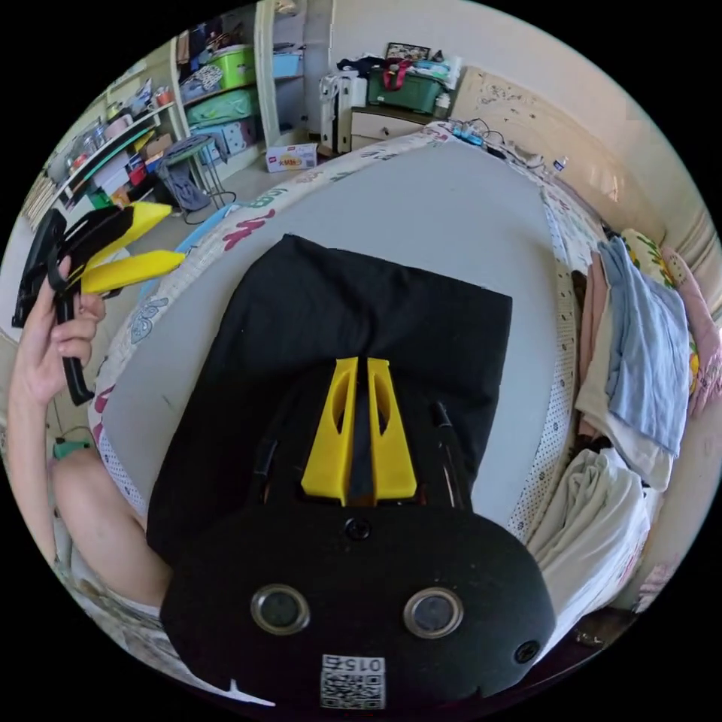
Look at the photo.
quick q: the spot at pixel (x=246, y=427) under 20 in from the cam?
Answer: Yes.
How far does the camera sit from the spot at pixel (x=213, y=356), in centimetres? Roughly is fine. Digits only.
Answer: 28
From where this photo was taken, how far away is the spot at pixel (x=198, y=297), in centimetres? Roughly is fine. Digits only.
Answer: 36
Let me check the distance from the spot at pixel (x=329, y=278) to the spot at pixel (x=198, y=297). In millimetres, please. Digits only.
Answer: 292
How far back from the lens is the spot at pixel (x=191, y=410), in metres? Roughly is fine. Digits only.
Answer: 0.26
